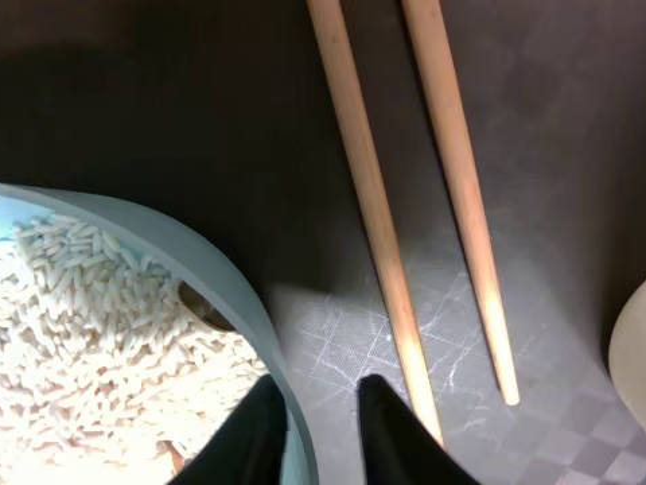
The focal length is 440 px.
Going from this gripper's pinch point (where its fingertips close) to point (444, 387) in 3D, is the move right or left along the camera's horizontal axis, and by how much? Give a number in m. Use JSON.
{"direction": "right", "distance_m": 0.038}

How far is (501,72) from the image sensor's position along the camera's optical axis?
104 millimetres

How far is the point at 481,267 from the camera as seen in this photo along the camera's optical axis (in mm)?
115

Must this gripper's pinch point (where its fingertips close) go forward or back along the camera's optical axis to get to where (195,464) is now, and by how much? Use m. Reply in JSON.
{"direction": "back", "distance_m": 0.036}

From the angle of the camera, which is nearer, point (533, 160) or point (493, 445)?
point (533, 160)

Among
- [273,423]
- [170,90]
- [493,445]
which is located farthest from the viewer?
[493,445]

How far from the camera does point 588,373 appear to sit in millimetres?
126

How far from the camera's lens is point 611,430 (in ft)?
0.432

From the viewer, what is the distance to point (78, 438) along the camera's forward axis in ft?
0.369

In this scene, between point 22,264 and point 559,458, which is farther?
point 559,458

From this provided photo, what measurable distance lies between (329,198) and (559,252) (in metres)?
0.063

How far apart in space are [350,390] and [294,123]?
0.077 m

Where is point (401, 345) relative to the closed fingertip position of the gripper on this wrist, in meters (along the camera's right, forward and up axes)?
(0.024, 0.026, 0.005)

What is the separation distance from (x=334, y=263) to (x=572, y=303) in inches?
2.62

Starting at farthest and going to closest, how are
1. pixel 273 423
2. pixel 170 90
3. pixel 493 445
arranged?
pixel 493 445 > pixel 170 90 > pixel 273 423

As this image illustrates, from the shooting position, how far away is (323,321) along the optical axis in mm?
122

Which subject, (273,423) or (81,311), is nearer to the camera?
(273,423)

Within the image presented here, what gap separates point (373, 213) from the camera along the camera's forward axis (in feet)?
0.364

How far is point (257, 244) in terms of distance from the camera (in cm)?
11.6

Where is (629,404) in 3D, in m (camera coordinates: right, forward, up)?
(0.082, 0.117, -0.044)

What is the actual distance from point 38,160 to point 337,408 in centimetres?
10.6

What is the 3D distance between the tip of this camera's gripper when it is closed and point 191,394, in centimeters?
4.1

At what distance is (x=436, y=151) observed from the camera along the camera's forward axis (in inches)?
4.29

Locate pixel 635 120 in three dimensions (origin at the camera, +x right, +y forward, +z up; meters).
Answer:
(0.077, 0.107, 0.030)

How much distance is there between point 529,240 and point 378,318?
4.5 cm

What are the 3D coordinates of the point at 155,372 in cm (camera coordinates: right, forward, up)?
(-4.4, 11.4, -3.4)

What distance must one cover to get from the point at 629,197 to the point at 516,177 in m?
0.030
